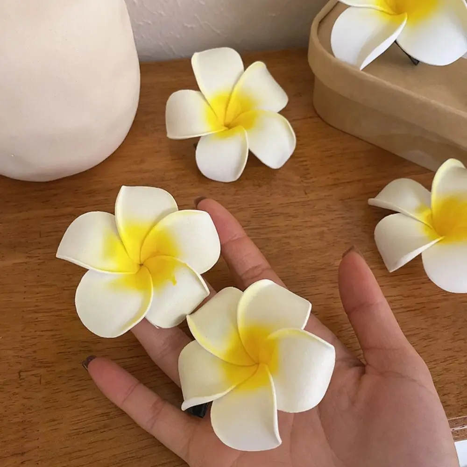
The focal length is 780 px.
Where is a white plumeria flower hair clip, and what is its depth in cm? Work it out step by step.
Pixel: (254, 363)
Endpoints: (238, 449), (269, 281)
Apparent size = √((269 - 238)² + (449 - 281)²) = 171 px
True size ≈ 7.6 cm
Depth = focal length · true size / apparent size = 780 · 7.6 / 171 = 34.7 cm
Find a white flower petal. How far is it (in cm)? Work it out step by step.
Pixel: (248, 415)
Endpoints: (237, 449), (264, 364)
Apparent size = √((264 - 237)² + (449 - 364)²) = 89 px
True size ≈ 3.8 cm
Depth = focal length · true size / apparent size = 780 · 3.8 / 89 = 33.3 cm
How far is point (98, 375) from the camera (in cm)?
36.5
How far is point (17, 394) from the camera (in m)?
0.369
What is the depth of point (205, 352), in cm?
35.8
